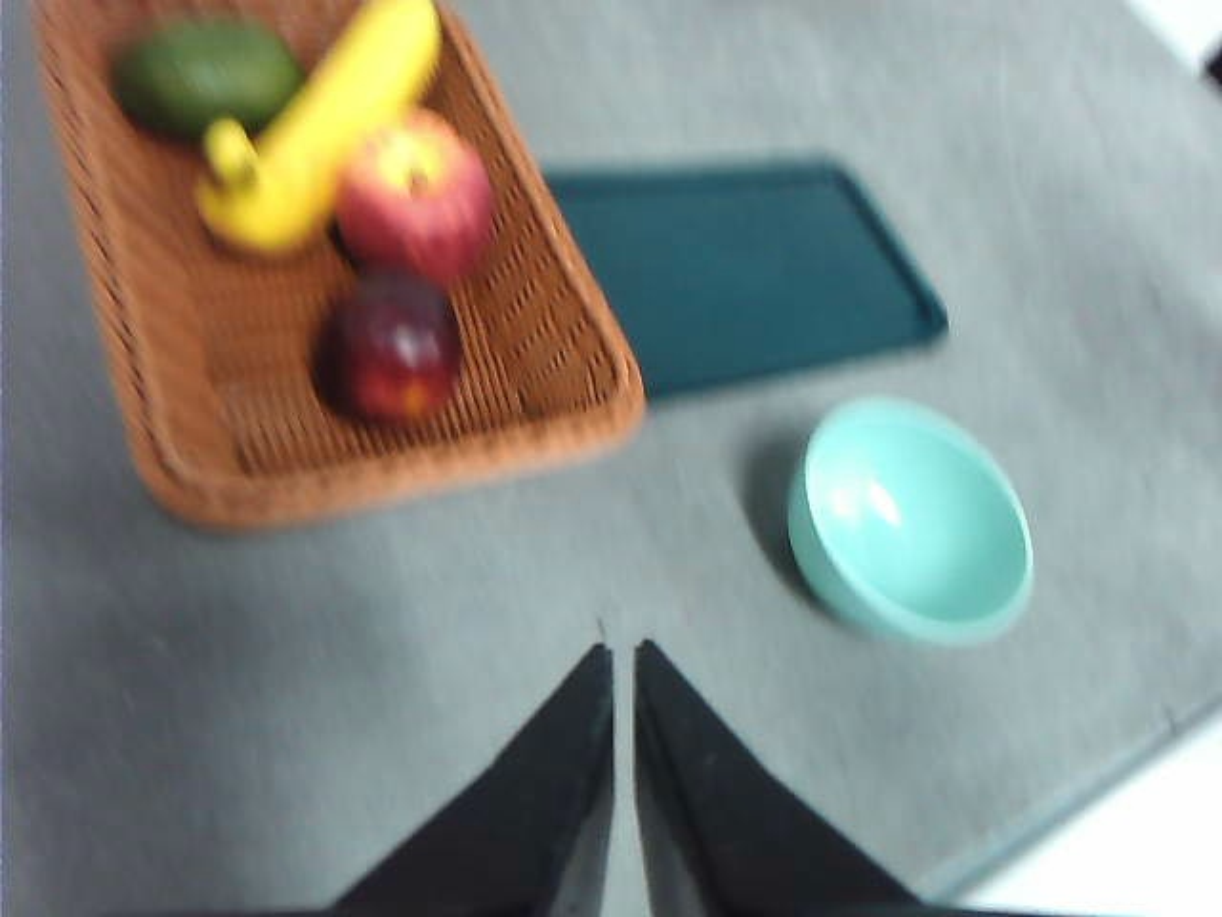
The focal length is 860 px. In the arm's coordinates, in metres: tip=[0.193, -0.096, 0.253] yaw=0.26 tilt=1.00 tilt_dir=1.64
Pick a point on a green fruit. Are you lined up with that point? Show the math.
Green fruit: at (203, 73)
Going straight down, the gripper lands at: (438, 911)
Offset right in the image ~ -0.154 m
Offset up in the image ~ 0.320 m
Image right, in the arm's axes = (cos(yaw), sin(yaw)) = (cos(0.26), sin(0.26)) = (0.966, 0.257)
Image up, in the arm's axes = (-sin(yaw), cos(yaw)) = (-0.257, 0.966)
Move = offset right * image right + offset up * image up = -0.154 * (0.966, 0.257) + 0.320 * (-0.257, 0.966) = (-0.231, 0.270) m
Goal = tip + move = (0.193, -0.096) + (-0.231, 0.270) = (-0.038, 0.174) m
Distance to move = sqrt((-0.231)**2 + 0.270**2) = 0.355 m
Lined up (within 0.02 m)? 0.355 >= 0.02, so no
